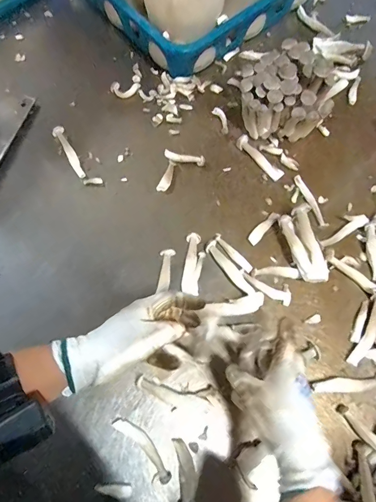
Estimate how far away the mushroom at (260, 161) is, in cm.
62.2
